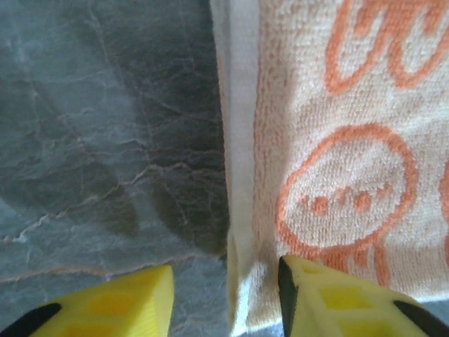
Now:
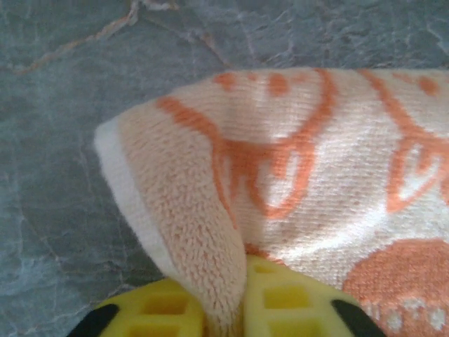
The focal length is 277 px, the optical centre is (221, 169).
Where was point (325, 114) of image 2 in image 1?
out of view
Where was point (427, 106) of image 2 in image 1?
out of view
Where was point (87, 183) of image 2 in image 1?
[103, 52]
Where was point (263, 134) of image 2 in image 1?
out of view
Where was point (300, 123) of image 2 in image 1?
out of view
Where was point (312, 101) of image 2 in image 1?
out of view
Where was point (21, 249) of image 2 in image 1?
[39, 130]
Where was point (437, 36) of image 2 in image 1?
out of view
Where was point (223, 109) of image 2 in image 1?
out of view
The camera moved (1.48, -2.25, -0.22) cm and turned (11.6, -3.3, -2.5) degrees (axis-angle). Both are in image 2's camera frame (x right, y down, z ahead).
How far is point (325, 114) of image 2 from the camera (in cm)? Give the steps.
Same point in image 1: out of view, so can't triangulate
Estimated depth ≈ 8.2 cm
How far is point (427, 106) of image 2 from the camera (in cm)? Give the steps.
Same point in image 1: out of view, so can't triangulate
Estimated depth ≈ 8.8 cm
